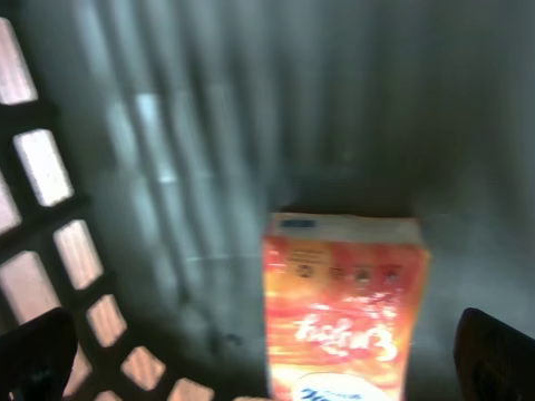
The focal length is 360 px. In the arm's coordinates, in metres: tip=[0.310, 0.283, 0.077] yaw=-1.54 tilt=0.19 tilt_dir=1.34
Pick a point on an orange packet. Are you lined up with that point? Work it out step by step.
Orange packet: pixel (344, 262)
Spot straight below the gripper: (269, 279)
Error right in the picture ≈ 0.023 m
Error up in the picture ≈ 0.008 m
Picture right, in the arm's axes = (cos(yaw), sin(yaw)) = (cos(-1.54), sin(-1.54)) = (0.031, -1.000)
Picture up, in the arm's axes = (-sin(yaw), cos(yaw)) = (1.000, 0.031)
Move = error right * picture right + error up * picture up = 0.023 * (0.031, -1.000) + 0.008 * (1.000, 0.031) = (0.009, -0.023) m
Target = tip + move = (0.310, 0.283) + (0.009, -0.023) = (0.319, 0.260) m
Length of the move = sqrt(0.009^2 + (-0.023)^2) = 0.025 m
Lined up (within 0.02 m)? 0.025 >= 0.02, so no
